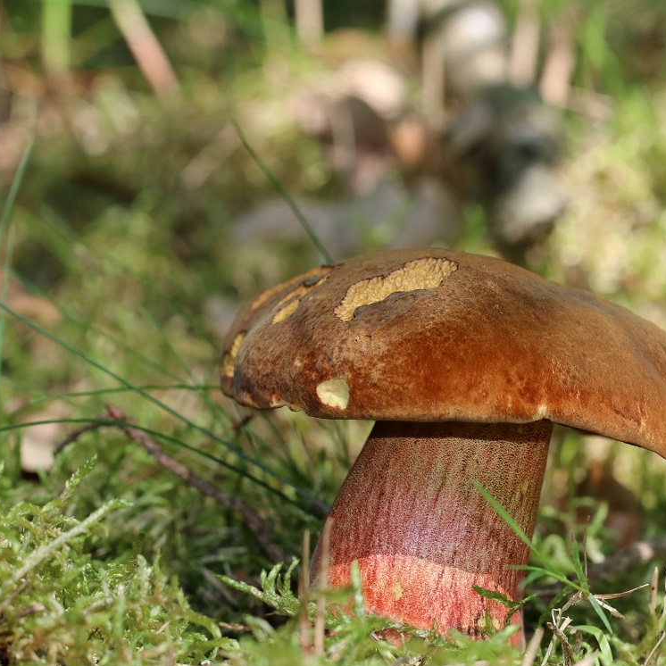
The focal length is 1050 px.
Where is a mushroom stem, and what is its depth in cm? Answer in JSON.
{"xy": [438, 521], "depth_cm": 24.9}
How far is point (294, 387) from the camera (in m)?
0.22
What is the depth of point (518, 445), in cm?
25.7
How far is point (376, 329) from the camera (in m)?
0.22
